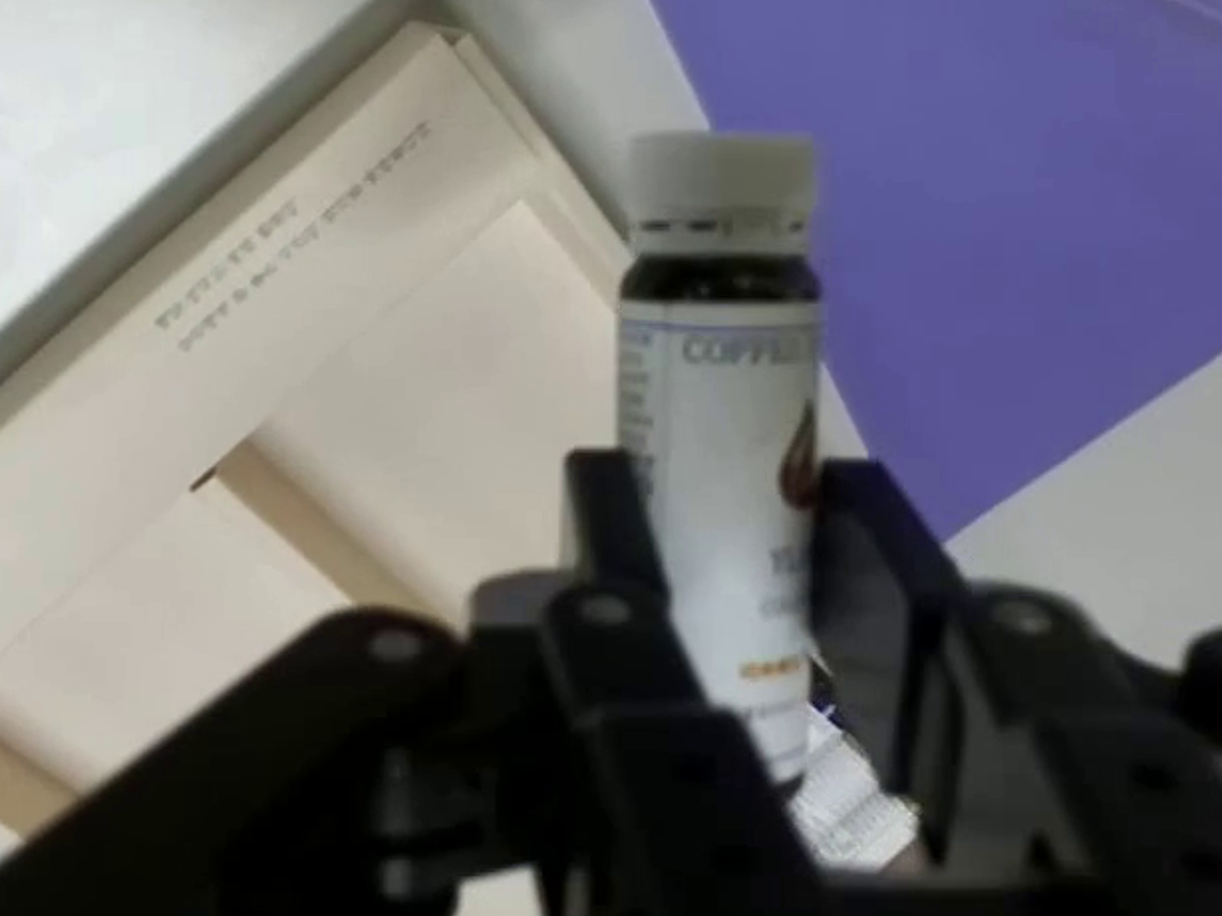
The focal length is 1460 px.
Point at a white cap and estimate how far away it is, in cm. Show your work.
Pixel: (724, 187)
Opposite edges: (630, 192), (813, 192)
Span in pixels = 813 − 630 = 183 px
True span ≈ 2.0 cm
Depth = focal length × true span / span in pixels = 1460 × 2.0 / 183 = 16.0 cm
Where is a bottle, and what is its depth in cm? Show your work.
Pixel: (714, 400)
Opposite edges: (632, 460), (817, 460)
Span in pixels = 817 − 632 = 185 px
True span ≈ 2.1 cm
Depth = focal length × true span / span in pixels = 1460 × 2.1 / 185 = 16.6 cm
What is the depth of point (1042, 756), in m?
0.10
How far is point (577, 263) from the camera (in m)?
0.32
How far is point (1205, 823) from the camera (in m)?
0.09
